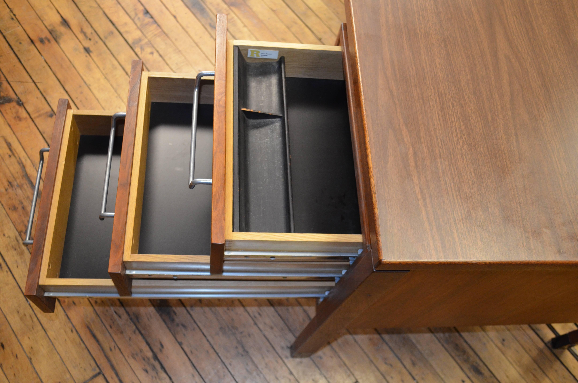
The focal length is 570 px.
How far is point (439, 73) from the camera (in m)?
0.788
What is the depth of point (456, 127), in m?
0.752
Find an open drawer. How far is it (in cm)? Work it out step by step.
Location: (92, 236)
Edges: (41, 169), (323, 294)
Size in the image = √((323 - 41)² + (294 - 169)²) = 308 px
Actual size ≈ 52.4 cm
Distance from the camera = focal length × actual size / size in the image = 570 × 52.4 / 308 = 97.0 cm
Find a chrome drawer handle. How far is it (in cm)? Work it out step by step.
Location: (194, 135)
Edges: (192, 188), (199, 72)
Size in the image = √((199 - 192)² + (188 - 72)²) = 116 px
Actual size ≈ 17.5 cm
Distance from the camera = focal length × actual size / size in the image = 570 × 17.5 / 116 = 86.0 cm
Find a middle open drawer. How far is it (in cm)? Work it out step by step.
Location: (190, 210)
Edges: (141, 73), (258, 278)
Size in the image = √((258 - 141)² + (278 - 73)²) = 236 px
Actual size ≈ 39.8 cm
Distance from the camera = focal length × actual size / size in the image = 570 × 39.8 / 236 = 96.1 cm
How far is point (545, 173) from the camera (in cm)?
73.5
